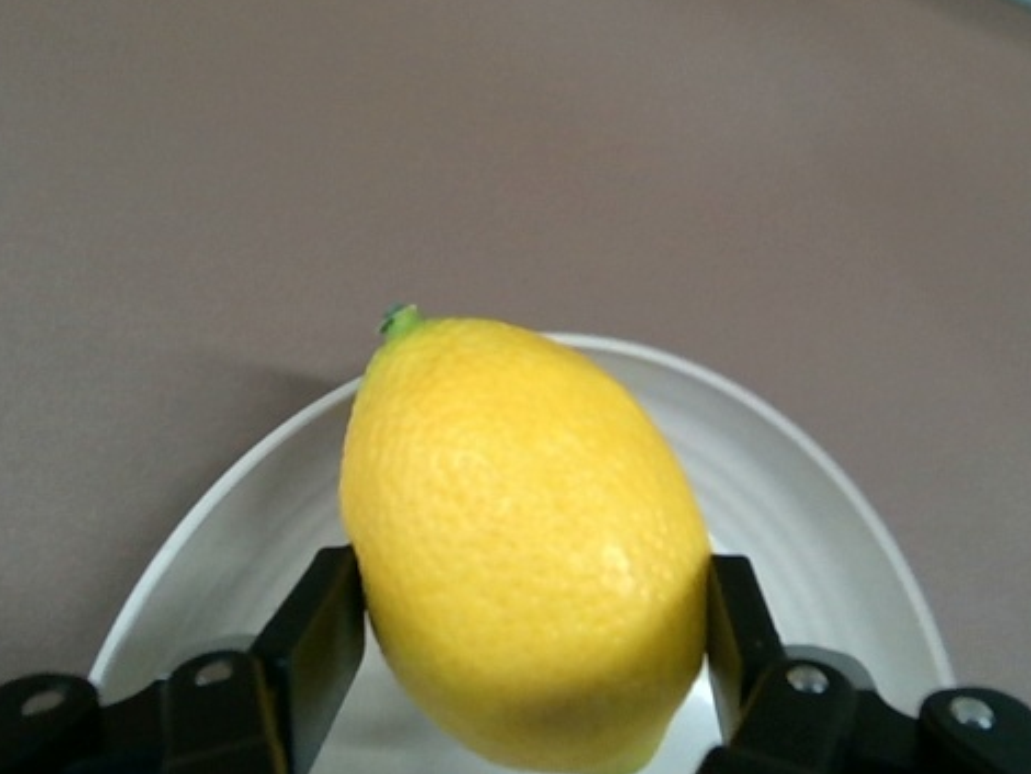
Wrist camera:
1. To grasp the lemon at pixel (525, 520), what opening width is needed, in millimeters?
62
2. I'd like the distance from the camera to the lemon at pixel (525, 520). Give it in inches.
5.1
